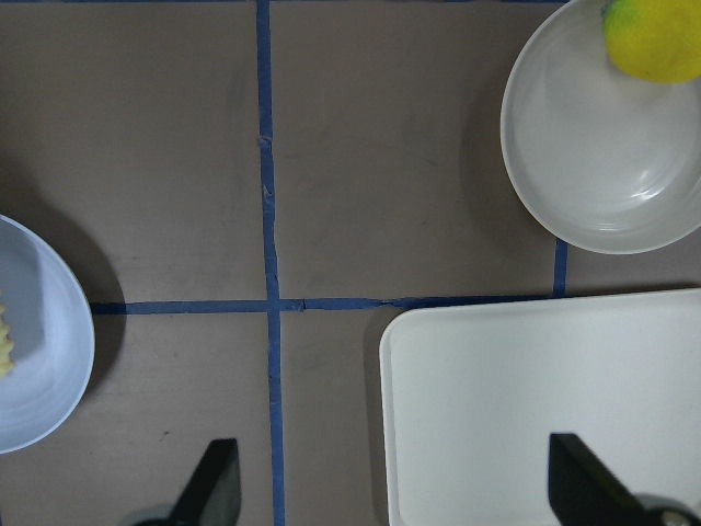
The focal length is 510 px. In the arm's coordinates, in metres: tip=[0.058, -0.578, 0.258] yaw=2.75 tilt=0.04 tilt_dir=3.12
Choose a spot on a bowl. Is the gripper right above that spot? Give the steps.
Bowl: at (47, 317)
Where the gripper would land: (356, 302)
Gap right in the image ≈ -0.249 m
Gap up in the image ≈ -0.004 m
Image right, in the arm's axes = (cos(yaw), sin(yaw)) = (cos(2.75), sin(2.75)) = (-0.924, 0.382)
Image up, in the arm's axes = (-sin(yaw), cos(yaw)) = (-0.382, -0.924)
Move = gap right × image right + gap up × image up = -0.249 × (-0.924, 0.382) + (-0.004) × (-0.382, -0.924) = (0.232, -0.091) m
Goal = tip + move = (0.058, -0.578) + (0.232, -0.091) = (0.290, -0.669) m
Length of the move = √(0.232² + (-0.091)²) = 0.249 m
Lined up (within 0.02 m)? 0.249 ≥ 0.02, so no
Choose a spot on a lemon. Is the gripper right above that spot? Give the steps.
Lemon: at (651, 35)
Where the gripper would land: (356, 302)
Gap right in the image ≈ 0.201 m
Gap up in the image ≈ 0.190 m
Image right, in the arm's axes = (cos(yaw), sin(yaw)) = (cos(2.75), sin(2.75)) = (-0.924, 0.382)
Image up, in the arm's axes = (-sin(yaw), cos(yaw)) = (-0.382, -0.924)
Move = gap right × image right + gap up × image up = 0.201 × (-0.924, 0.382) + 0.190 × (-0.382, -0.924) = (-0.258, -0.099) m
Goal = tip + move = (0.058, -0.578) + (-0.258, -0.099) = (-0.200, -0.677) m
Length of the move = √((-0.258)² + (-0.099)²) = 0.276 m
Lined up (within 0.02 m)? 0.276 ≥ 0.02, so no
